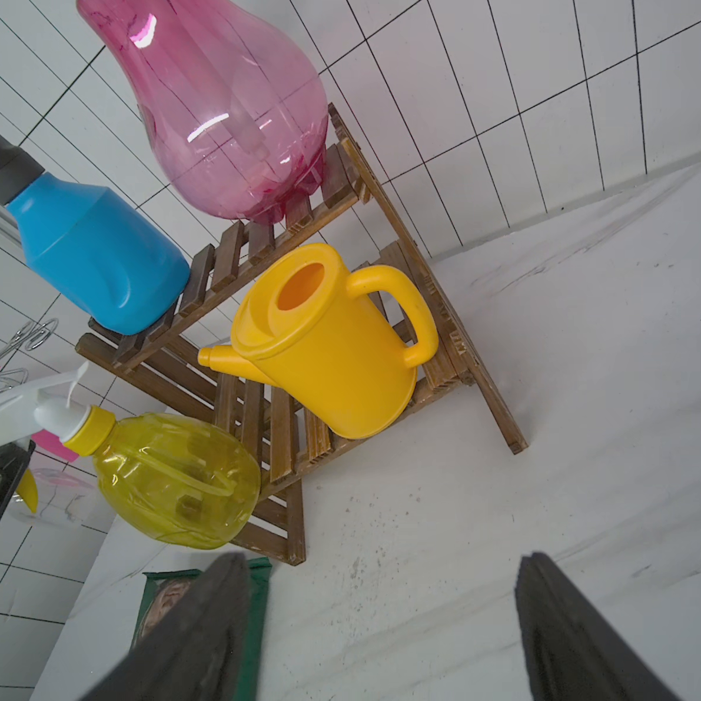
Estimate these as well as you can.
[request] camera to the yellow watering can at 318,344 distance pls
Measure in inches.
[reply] About 9.9 in.
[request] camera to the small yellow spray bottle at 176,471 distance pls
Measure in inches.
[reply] About 11.4 in.
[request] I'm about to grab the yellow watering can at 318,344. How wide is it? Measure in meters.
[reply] About 0.095 m.
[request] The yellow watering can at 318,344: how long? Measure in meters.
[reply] About 0.138 m.
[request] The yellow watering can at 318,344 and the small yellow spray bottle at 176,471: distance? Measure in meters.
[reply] About 0.144 m.
